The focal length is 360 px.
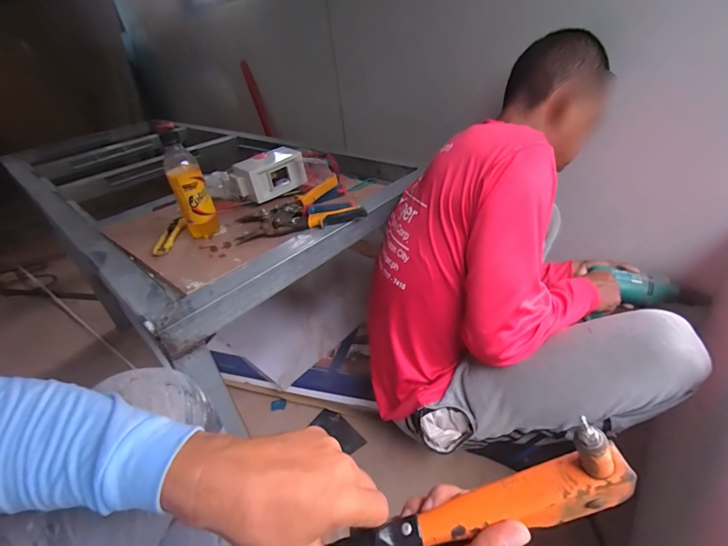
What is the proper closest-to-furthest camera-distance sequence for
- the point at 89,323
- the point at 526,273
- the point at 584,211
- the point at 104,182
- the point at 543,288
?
1. the point at 526,273
2. the point at 543,288
3. the point at 584,211
4. the point at 104,182
5. the point at 89,323

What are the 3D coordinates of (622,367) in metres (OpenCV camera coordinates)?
(0.333, 0.121, 0.460)

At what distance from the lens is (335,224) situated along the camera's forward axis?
65.5 cm

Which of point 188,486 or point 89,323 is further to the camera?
point 89,323

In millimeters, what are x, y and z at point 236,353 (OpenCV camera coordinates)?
(-389, 246, 1089)

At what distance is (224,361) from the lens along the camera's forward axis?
105.1 cm

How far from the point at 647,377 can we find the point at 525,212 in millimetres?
257

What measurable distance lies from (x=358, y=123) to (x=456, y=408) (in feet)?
4.53

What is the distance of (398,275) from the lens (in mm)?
608

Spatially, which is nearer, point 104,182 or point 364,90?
point 104,182

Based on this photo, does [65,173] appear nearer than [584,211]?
No

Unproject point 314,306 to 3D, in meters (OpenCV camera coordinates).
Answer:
(-0.178, 0.122, 1.291)

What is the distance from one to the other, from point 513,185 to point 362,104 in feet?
4.01

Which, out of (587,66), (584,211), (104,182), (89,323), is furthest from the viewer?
(89,323)

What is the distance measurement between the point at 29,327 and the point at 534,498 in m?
1.94

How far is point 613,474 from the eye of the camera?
0.23 metres

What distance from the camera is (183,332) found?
492 mm

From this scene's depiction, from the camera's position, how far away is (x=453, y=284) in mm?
552

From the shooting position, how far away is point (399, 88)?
1.57 meters

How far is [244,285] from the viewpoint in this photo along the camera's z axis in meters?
0.54

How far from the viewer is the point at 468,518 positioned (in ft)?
0.82

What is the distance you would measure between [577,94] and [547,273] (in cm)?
41.1

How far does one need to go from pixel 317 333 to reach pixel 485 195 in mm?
738
